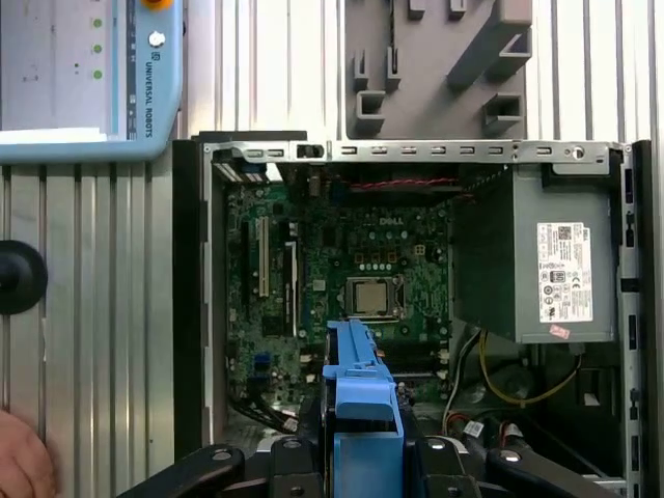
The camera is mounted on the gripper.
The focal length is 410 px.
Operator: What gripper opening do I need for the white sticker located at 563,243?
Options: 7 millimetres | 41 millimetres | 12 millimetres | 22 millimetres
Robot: 41 millimetres
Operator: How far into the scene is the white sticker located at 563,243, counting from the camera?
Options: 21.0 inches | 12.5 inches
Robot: 12.5 inches
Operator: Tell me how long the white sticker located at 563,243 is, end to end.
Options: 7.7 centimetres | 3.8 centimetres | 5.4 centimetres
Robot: 7.7 centimetres
